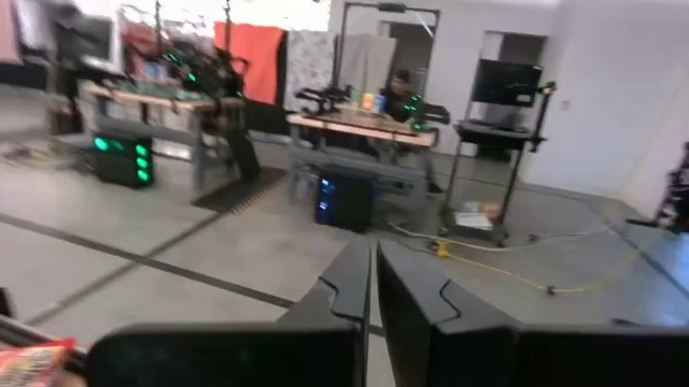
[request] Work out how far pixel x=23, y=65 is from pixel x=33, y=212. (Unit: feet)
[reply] Approx. 11.1 feet.
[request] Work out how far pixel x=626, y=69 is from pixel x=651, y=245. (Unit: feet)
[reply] Approx. 7.2 feet.
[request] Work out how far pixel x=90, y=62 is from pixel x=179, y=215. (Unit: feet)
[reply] Approx. 6.5 feet.
